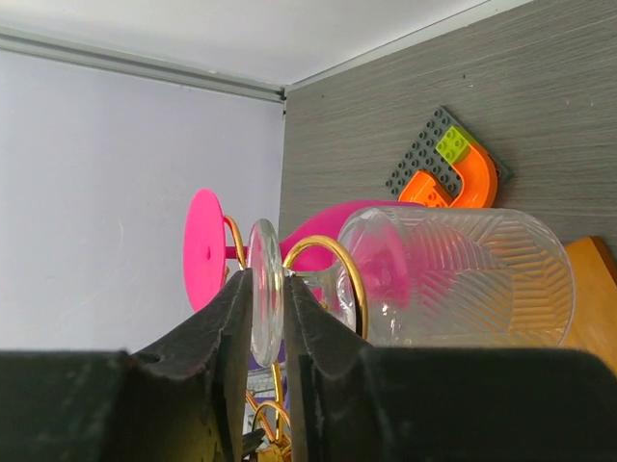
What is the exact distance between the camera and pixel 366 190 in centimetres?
63.2

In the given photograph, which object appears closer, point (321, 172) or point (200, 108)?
point (321, 172)

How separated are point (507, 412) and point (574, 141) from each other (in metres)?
0.442

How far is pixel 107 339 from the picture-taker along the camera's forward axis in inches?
29.93

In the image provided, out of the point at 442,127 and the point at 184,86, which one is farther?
the point at 184,86

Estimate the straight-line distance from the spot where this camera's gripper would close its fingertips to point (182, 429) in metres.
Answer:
0.095

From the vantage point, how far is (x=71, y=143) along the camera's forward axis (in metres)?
0.697

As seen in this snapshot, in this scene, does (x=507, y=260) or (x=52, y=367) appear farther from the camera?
(x=507, y=260)

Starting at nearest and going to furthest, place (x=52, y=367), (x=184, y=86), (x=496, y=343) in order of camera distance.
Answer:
(x=52, y=367), (x=496, y=343), (x=184, y=86)

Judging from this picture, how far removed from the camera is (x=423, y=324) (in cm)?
16.1

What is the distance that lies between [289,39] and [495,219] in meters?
0.527

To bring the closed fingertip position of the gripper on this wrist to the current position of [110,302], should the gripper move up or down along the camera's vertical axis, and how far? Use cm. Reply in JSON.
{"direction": "down", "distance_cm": 11.9}

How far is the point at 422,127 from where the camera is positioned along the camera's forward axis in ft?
1.793

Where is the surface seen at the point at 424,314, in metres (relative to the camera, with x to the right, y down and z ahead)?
(0.044, 0.032, 0.162)

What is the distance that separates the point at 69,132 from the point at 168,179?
0.190m

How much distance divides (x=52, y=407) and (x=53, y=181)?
2.583ft

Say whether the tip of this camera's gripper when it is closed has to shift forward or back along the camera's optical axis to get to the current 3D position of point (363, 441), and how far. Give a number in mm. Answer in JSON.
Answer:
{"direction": "back", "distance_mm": 114}

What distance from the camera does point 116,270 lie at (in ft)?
2.487

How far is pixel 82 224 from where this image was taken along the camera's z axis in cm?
71.8

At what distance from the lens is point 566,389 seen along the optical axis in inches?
1.36

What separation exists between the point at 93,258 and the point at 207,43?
42.9 cm

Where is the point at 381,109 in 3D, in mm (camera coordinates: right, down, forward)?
(103, -175, 610)

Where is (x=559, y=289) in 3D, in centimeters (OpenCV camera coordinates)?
(10.6, 2.5, 18.6)

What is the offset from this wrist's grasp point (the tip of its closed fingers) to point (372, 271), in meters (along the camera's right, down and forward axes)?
(0.041, -0.001, 0.018)

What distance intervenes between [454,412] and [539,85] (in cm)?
47.6

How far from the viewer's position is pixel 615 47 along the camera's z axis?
37.6 cm

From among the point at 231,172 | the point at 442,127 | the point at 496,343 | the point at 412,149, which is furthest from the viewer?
the point at 231,172
